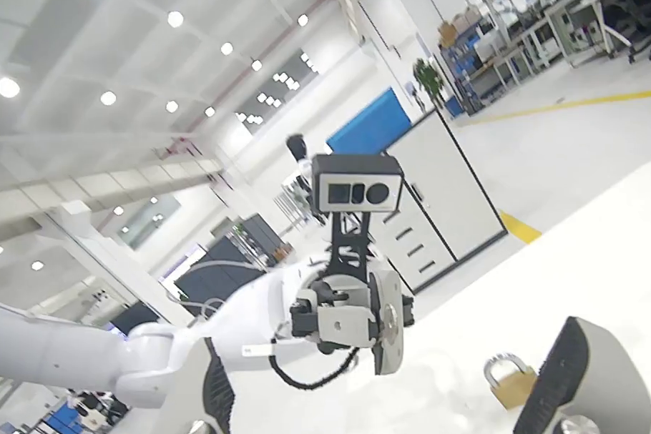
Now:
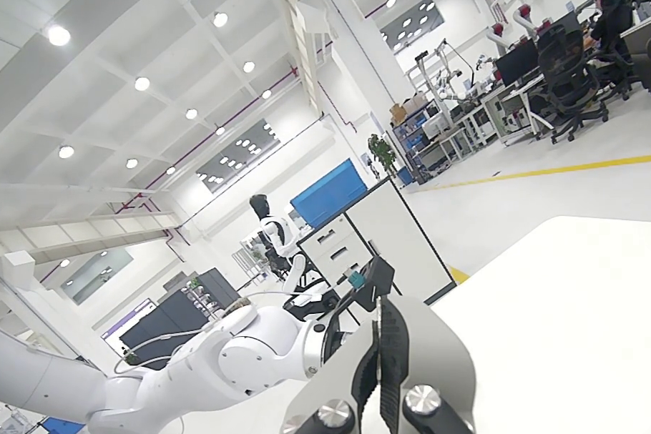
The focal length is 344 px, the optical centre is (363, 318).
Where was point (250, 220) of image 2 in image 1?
[289, 162]
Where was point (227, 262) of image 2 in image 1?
[269, 206]
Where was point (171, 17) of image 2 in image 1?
out of view
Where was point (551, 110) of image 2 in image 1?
[630, 23]
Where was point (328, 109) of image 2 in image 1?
[369, 32]
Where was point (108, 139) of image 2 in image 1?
[144, 83]
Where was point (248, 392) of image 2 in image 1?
moved
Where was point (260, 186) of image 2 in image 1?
[299, 124]
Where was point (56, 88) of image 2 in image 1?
[88, 31]
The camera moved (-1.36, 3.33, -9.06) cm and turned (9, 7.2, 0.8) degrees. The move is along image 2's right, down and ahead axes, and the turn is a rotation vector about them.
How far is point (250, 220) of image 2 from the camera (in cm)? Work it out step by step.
Same point in image 1: (289, 162)
Lens distortion: small
Corrected for the turn = (289, 162) rotated by (-9, -7.2, -0.8) degrees = (246, 220)
Disparity in x = 246 − 250 = -4 px, too small to triangulate
Depth ≈ 631.6 cm
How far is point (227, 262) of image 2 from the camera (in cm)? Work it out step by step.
Same point in image 1: (269, 206)
Lens distortion: small
Corrected for the turn = (269, 206) rotated by (-9, -7.2, -0.8) degrees = (224, 262)
Disparity in x = 224 − 227 = -3 px, too small to triangulate
Depth ≈ 632.4 cm
